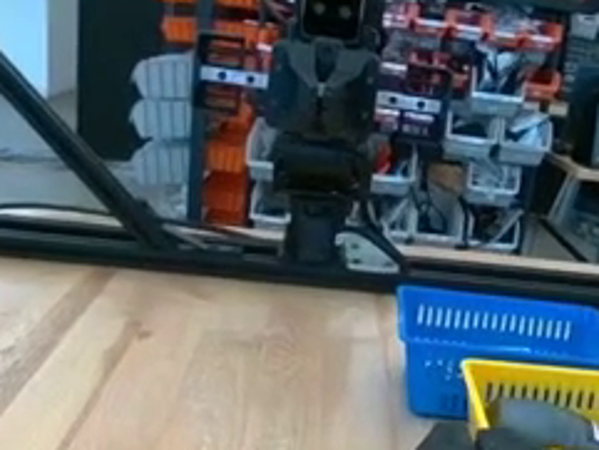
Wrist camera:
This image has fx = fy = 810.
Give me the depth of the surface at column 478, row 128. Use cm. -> 222 cm.
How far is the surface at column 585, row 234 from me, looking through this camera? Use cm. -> 238 cm.
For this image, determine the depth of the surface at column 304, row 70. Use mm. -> 609 mm.
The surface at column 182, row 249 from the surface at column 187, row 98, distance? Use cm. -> 172 cm.
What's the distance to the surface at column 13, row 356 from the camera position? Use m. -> 0.60 m.
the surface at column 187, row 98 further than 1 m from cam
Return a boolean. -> True
